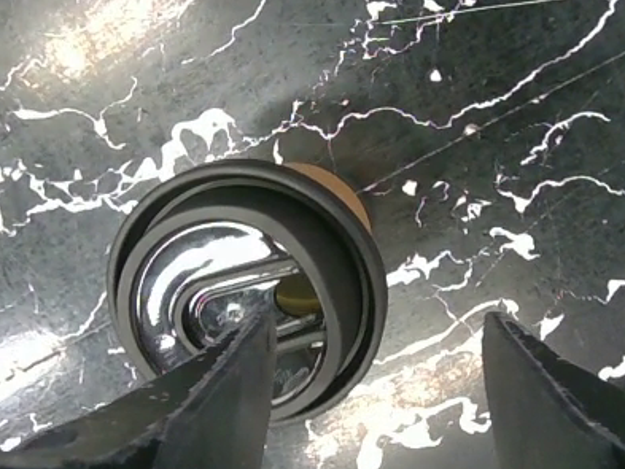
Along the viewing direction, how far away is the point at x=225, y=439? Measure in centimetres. 10.0 cm.
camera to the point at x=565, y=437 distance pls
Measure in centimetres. 7.7 cm.
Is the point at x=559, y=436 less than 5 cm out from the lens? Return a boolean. False
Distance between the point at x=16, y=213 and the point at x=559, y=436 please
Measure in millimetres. 289 mm.
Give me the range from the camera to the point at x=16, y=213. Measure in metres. 0.310 m.
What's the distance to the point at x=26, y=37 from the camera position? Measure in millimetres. 286 mm.
